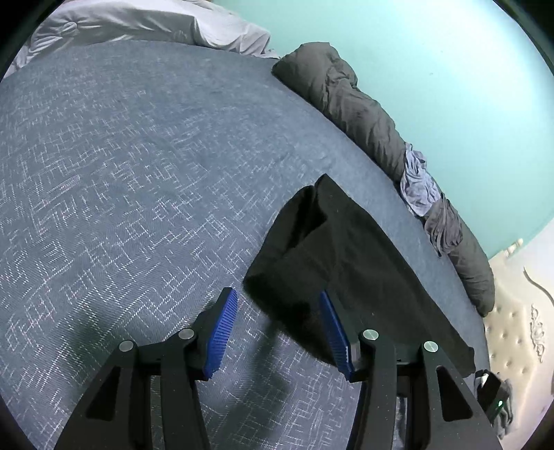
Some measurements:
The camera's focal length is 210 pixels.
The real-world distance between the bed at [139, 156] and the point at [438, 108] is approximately 130 cm.
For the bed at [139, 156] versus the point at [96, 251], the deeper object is the bed at [139, 156].
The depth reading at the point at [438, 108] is 73 cm.
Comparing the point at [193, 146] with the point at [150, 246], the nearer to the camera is the point at [150, 246].
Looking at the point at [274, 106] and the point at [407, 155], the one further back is the point at [407, 155].
